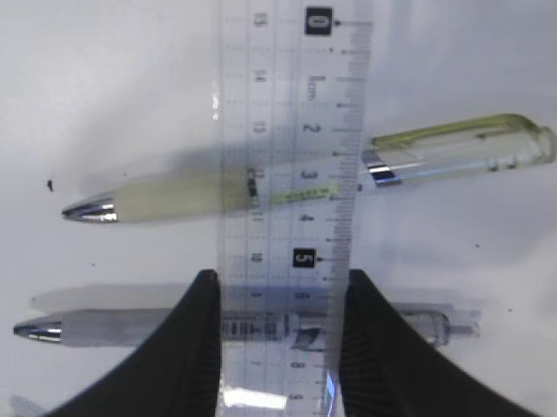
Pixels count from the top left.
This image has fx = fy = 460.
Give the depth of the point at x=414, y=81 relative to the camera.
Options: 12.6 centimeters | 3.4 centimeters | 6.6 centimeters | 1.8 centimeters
12.6 centimeters

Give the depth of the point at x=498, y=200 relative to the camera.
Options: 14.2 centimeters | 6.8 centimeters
14.2 centimeters

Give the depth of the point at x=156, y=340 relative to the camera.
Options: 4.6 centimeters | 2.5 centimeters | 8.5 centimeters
8.5 centimeters

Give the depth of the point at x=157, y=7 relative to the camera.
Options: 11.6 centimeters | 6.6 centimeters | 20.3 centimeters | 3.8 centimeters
11.6 centimeters

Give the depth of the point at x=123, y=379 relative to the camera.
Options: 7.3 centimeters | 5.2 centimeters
7.3 centimeters

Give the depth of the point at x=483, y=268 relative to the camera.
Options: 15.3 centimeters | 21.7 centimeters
15.3 centimeters

